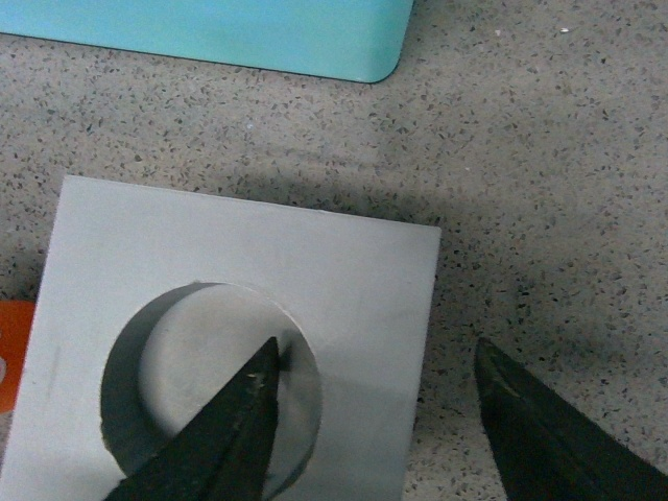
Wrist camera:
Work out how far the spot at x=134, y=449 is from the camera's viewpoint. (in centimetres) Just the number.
9.6
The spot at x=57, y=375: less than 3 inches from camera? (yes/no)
no
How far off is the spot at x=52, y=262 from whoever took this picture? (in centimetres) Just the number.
9.9
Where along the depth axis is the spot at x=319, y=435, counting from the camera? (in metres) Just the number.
0.092
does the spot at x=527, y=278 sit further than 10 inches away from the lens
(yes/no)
no
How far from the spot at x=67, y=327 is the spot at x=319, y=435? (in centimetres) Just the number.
6.4
